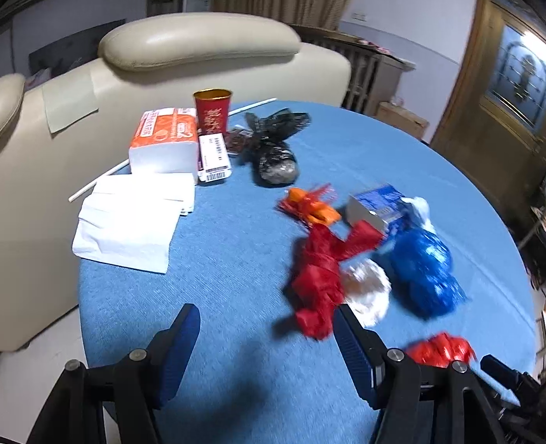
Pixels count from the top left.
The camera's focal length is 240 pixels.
From the lens, the blue bag at pixel (x=424, y=271) is about twenty-one centimetres away.
Along the camera's viewing axis, the orange tissue pack at pixel (x=164, y=143) is twenty-six centimetres out.
Along the camera's viewing axis, the orange wrapper at pixel (x=312, y=209) is twenty-seven centimetres out.
The red cup at pixel (x=212, y=111) and the orange wrapper at pixel (x=312, y=209) are twenty-five centimetres apart.
